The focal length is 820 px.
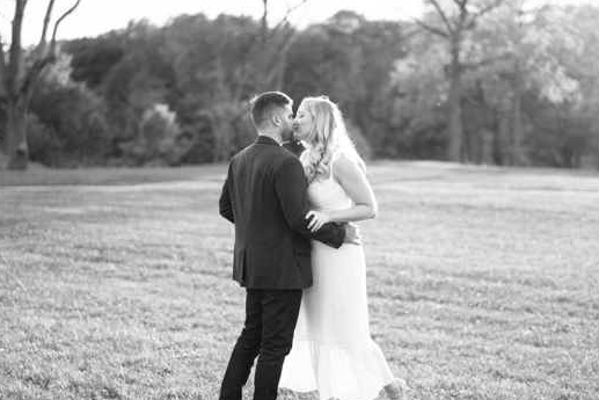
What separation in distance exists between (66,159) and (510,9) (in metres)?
28.9

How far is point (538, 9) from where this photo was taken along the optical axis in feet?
155

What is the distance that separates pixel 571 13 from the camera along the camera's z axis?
4904 cm

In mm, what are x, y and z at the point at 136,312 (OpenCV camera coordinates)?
(-1781, 1225, 8937)

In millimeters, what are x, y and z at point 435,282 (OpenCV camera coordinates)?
(1828, 1109, 10990)

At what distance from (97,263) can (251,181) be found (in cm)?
718

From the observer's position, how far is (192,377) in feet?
21.5

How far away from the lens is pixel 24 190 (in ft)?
71.6

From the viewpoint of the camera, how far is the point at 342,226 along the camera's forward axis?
203 inches

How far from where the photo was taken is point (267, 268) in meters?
5.13

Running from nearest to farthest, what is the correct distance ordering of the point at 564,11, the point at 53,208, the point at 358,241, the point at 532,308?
the point at 358,241
the point at 532,308
the point at 53,208
the point at 564,11

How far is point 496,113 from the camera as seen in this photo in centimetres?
5835

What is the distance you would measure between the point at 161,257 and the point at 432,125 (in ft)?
158

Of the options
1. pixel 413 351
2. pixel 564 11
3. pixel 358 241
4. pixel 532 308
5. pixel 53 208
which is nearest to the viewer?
pixel 358 241

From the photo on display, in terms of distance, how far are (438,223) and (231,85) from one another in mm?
45541

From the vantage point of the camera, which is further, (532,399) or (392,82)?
(392,82)

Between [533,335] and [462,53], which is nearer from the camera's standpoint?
[533,335]

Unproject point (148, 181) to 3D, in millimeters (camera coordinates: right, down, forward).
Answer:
(-5120, -633, 27780)

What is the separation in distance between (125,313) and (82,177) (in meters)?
19.1

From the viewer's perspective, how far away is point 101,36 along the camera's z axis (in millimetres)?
64995

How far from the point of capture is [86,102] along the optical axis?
53.6 m

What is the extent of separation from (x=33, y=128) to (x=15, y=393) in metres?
46.0

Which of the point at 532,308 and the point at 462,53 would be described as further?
the point at 462,53
